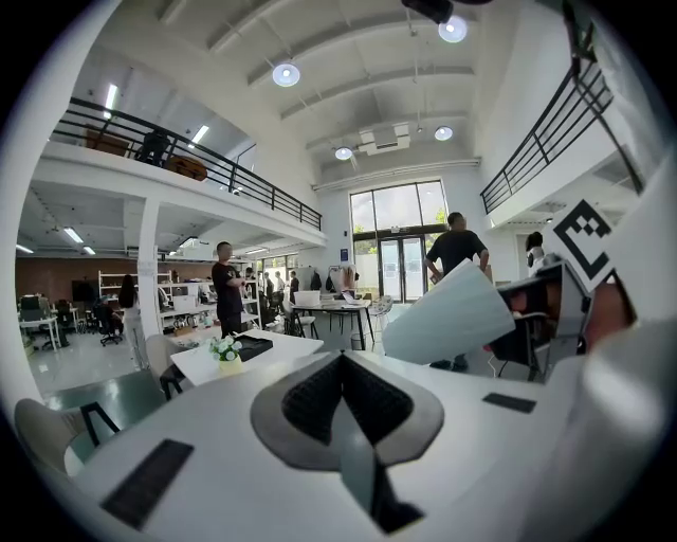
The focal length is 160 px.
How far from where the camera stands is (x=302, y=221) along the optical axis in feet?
17.17

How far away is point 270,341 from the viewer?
35.01 inches

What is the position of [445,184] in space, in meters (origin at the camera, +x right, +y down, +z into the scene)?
(3.719, -2.957, 4.493)

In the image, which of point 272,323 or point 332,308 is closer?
point 332,308

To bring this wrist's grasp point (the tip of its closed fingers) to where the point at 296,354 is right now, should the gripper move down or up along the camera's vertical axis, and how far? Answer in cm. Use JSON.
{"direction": "down", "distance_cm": 42.1}

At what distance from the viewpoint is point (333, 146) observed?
16.160 ft

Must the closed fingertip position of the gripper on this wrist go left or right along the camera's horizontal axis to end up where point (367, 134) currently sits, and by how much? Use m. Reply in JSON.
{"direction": "right", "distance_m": 0.861}

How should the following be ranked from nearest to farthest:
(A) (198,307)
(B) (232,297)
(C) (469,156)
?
(B) (232,297) → (A) (198,307) → (C) (469,156)

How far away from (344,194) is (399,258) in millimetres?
3277

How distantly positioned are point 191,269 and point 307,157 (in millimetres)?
6425

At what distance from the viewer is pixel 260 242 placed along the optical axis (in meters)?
4.95

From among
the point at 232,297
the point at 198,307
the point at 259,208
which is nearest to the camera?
the point at 232,297

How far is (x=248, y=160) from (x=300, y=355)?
516.1cm

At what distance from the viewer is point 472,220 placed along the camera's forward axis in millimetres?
4163

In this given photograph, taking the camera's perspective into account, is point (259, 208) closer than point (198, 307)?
No

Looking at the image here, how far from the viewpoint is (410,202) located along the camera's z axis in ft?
17.25

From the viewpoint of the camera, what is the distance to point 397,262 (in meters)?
5.44

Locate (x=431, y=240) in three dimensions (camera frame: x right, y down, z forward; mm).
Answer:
(3221, -1026, 5014)

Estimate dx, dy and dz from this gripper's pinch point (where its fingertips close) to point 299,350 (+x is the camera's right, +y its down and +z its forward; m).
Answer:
(-0.231, 0.421, 0.758)

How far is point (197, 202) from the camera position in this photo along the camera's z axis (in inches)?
78.79

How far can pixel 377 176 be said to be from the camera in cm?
512.1

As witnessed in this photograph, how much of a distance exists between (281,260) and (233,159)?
4465 millimetres

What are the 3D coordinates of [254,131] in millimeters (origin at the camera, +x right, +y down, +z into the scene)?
(-2236, -3729, 3184)

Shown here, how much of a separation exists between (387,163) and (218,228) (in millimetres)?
5746

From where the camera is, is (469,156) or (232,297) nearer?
(232,297)

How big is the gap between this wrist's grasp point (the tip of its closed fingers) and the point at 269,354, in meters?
0.92

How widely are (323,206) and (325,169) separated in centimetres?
163.5
